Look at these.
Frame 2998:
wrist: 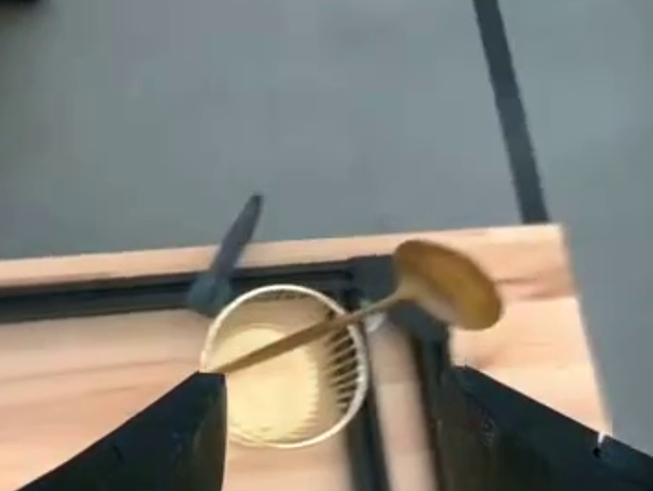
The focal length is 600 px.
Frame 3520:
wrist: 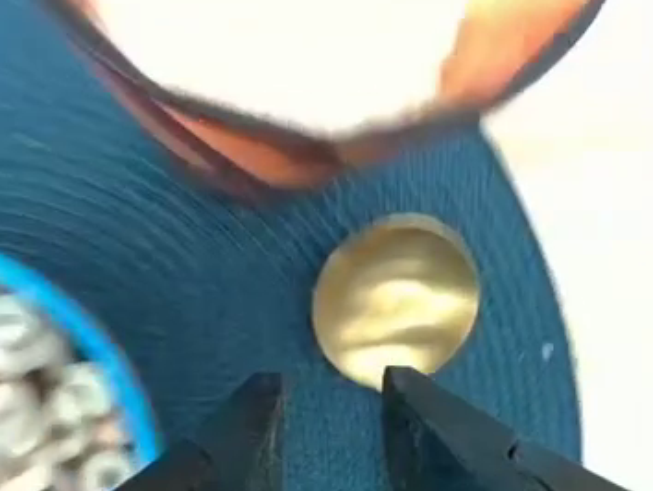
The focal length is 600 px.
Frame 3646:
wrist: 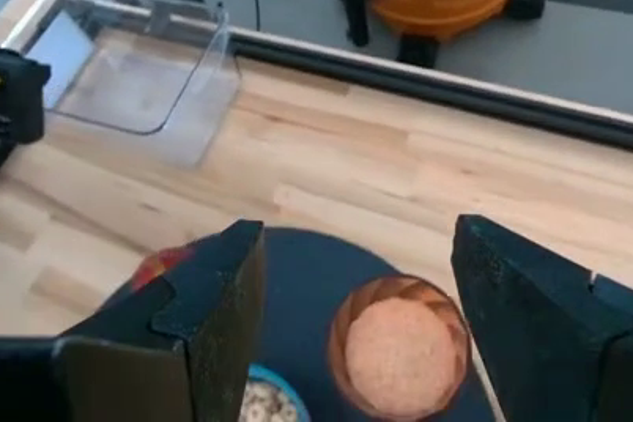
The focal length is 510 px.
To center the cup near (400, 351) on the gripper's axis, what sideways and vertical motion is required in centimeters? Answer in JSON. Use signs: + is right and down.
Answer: {"right_cm": 4.2, "down_cm": 18.2}
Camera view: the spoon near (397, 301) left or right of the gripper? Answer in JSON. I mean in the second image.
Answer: {"answer": "right"}
